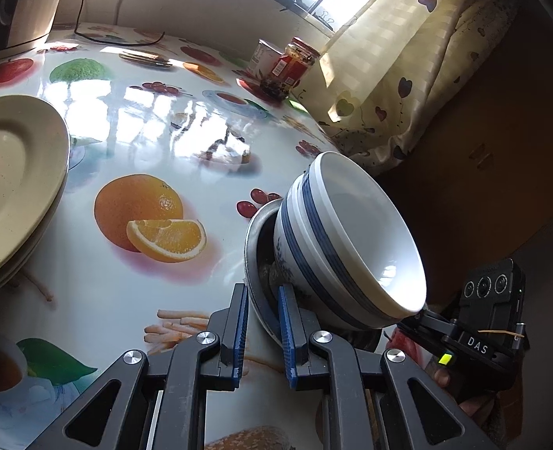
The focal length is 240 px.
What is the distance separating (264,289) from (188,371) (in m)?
0.069

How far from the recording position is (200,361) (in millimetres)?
67

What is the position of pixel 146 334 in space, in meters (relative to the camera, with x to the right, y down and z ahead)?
(-0.068, 0.058, 0.104)

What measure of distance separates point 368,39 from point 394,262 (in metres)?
0.630

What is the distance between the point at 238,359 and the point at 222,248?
10.3cm

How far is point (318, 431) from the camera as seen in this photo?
121mm

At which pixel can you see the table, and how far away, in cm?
(138, 132), 17.7 cm

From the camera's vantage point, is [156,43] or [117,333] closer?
[117,333]

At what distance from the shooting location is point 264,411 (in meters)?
0.114

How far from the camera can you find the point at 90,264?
0.103 meters

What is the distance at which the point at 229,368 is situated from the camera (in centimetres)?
6.7

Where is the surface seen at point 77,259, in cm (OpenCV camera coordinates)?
(-11.0, 1.9, 9.9)

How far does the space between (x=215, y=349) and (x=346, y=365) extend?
0.044 meters

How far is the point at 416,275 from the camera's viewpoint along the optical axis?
14.7cm

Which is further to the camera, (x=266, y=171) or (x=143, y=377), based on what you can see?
(x=266, y=171)

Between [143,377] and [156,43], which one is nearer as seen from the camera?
[143,377]

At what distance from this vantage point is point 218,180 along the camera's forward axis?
0.674 feet

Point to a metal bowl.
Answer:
(259,265)

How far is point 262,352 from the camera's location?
13.9 cm
